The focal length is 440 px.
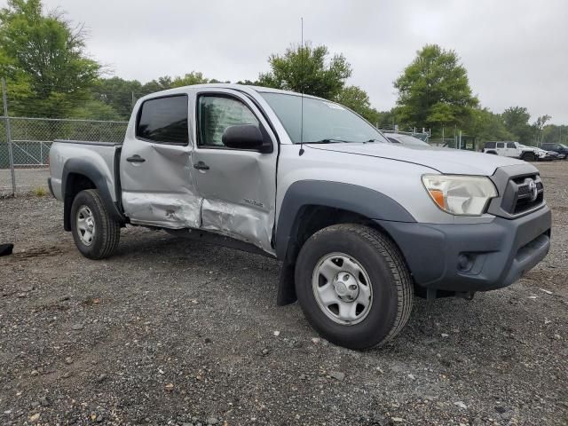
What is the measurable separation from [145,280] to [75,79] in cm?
2780

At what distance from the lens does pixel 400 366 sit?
8.93ft

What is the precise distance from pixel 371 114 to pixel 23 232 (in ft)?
119

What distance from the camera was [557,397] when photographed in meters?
2.41

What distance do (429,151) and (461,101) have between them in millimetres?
41346

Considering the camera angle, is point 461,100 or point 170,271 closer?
point 170,271

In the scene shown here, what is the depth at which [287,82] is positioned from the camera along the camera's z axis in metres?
25.6

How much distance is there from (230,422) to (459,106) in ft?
140

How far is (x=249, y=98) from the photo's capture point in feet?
11.7

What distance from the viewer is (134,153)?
431cm

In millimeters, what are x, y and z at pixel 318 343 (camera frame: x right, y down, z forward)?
(229, 876, 2969)

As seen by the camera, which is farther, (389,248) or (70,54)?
(70,54)

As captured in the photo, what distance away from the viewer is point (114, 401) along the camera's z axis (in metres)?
2.32

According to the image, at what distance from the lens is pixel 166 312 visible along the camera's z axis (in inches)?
136

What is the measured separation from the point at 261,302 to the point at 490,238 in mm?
1922

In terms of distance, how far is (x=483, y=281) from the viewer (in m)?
2.51

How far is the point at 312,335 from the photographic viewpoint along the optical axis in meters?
3.08

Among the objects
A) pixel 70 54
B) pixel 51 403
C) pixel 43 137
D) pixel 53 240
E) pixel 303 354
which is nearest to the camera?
pixel 51 403

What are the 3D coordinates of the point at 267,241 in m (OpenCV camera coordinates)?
(-0.12, 0.22, 3.33)

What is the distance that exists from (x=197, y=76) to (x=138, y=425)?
56.0 meters

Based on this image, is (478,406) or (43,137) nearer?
(478,406)

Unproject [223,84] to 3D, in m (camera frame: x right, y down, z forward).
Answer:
(-0.52, -1.11, 3.83)

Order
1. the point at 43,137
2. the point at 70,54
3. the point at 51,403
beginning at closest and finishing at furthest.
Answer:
the point at 51,403 → the point at 43,137 → the point at 70,54
